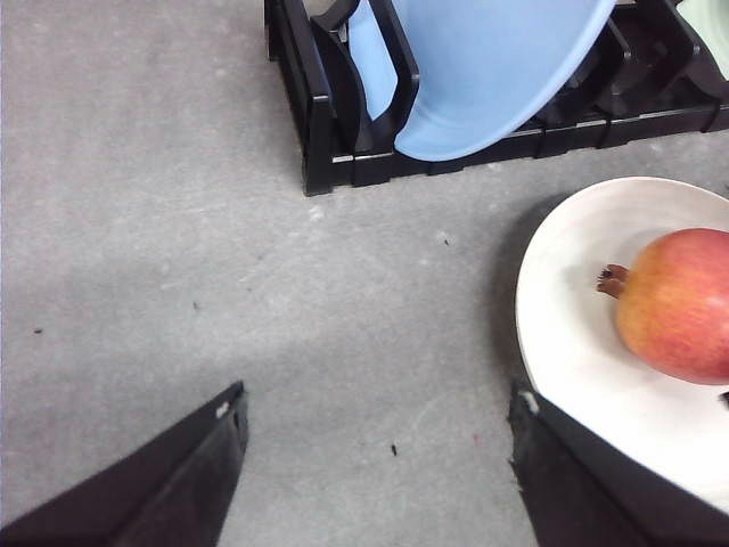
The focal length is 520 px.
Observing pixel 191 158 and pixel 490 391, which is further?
pixel 191 158

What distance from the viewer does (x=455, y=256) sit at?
0.314 m

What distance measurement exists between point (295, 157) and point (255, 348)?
0.409ft

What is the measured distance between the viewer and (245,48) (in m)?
0.355

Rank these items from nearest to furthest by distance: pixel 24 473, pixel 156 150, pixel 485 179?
1. pixel 24 473
2. pixel 156 150
3. pixel 485 179

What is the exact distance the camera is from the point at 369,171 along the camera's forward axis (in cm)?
31.5

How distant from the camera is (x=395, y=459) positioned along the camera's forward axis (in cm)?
25.9

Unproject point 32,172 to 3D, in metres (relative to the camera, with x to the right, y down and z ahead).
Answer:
(-0.193, -0.056, 0.290)

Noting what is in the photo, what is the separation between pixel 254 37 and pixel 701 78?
1.049ft

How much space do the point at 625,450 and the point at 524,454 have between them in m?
0.197

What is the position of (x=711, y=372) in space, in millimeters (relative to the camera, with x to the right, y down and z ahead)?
(157, 47, 247)

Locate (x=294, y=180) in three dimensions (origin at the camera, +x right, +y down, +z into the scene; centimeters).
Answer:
(-5.2, -5.7, 31.8)

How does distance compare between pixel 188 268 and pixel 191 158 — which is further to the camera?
pixel 191 158

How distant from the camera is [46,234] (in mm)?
277

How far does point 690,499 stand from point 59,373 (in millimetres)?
263

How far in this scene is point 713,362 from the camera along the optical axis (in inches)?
9.57

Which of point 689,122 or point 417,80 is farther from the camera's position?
point 689,122

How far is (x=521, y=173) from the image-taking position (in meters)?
0.350

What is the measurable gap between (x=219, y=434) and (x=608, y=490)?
71mm

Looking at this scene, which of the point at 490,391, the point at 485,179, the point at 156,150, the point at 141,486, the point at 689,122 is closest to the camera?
the point at 141,486

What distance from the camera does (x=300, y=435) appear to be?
25.6 cm

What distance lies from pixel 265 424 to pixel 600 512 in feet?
0.652

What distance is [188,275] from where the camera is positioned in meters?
0.281
